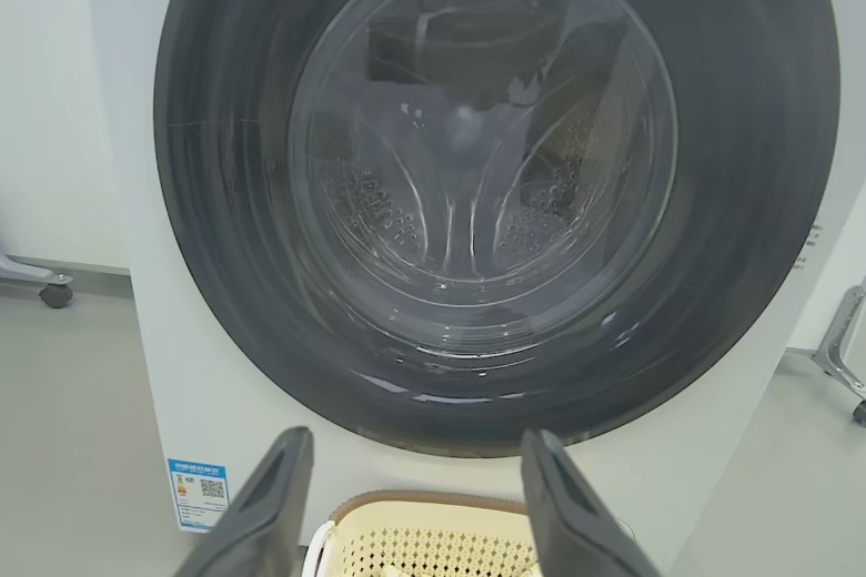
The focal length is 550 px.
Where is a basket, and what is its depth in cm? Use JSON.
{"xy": [447, 536], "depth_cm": 58.5}
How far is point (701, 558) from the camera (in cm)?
71.0
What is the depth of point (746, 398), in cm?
49.0
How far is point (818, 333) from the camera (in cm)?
116.0
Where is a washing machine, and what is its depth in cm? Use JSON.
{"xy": [467, 179], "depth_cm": 45.5}
